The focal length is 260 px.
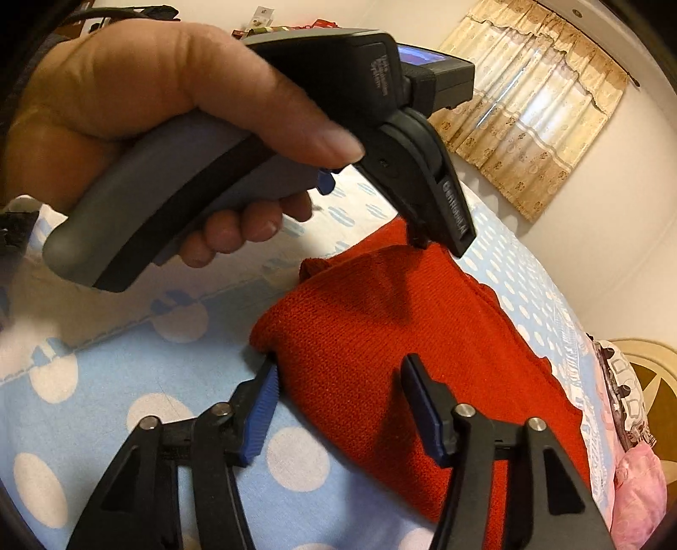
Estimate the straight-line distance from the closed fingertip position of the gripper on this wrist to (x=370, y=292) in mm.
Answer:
42

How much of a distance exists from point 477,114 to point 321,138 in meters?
2.160

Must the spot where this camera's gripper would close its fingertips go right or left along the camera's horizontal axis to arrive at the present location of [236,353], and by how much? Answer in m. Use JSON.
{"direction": "left", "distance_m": 0.050}

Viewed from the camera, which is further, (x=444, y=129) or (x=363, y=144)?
(x=444, y=129)

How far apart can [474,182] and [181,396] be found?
2206 mm

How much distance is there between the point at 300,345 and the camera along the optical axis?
10.9cm

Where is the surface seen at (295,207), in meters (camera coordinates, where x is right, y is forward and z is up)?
(-0.024, 0.127, 0.043)

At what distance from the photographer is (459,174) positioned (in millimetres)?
1793

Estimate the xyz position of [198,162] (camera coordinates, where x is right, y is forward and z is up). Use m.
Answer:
(-0.048, 0.070, 0.044)

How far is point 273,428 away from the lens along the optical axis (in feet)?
0.318

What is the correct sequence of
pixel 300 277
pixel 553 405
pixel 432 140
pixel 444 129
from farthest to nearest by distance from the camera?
pixel 444 129 > pixel 553 405 > pixel 300 277 > pixel 432 140

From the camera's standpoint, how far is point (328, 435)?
10.1 cm

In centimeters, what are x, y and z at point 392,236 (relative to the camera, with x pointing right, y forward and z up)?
(4.9, 24.4, 5.4)

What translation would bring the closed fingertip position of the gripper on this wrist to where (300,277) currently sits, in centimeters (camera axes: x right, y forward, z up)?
(-2.6, 3.0, 4.5)

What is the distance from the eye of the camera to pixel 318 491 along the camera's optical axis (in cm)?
8.5

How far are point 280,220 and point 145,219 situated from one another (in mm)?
57

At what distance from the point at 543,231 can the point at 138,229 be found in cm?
225.6

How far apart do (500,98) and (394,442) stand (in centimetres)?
227.0

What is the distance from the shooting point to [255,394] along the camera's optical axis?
8.3 centimetres

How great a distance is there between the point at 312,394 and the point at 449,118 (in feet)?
7.246

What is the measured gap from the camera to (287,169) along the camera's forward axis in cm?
10.3

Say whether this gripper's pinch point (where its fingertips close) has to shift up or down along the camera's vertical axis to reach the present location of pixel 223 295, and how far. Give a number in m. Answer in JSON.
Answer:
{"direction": "up", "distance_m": 0.035}

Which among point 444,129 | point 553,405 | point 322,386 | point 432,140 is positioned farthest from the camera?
point 444,129

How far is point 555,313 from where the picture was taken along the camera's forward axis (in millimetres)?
539

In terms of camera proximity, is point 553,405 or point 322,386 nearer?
point 322,386

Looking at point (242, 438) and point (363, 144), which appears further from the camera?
point (363, 144)

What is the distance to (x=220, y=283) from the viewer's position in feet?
0.439
